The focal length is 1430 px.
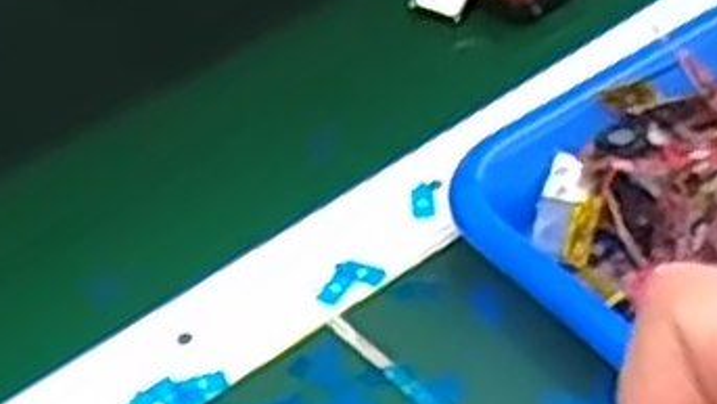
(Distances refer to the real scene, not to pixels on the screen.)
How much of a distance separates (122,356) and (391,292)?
0.273ft

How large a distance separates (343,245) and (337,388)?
0.197ft

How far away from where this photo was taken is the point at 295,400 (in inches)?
16.09

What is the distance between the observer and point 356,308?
433 mm

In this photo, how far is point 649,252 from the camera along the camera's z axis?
418 mm

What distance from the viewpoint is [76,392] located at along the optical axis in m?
0.42

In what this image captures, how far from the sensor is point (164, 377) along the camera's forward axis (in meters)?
0.42

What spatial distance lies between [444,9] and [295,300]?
0.487 ft

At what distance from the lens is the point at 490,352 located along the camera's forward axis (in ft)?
1.36

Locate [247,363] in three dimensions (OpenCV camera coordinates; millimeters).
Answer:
(-33, 47, 421)

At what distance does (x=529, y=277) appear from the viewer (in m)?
0.40

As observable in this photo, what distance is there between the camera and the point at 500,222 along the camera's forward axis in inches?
16.38

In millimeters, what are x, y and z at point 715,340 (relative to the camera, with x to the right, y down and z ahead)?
(52, 20, 206)

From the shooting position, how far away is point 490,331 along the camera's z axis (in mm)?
421

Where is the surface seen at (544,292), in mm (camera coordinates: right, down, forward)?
(52, 25, 397)
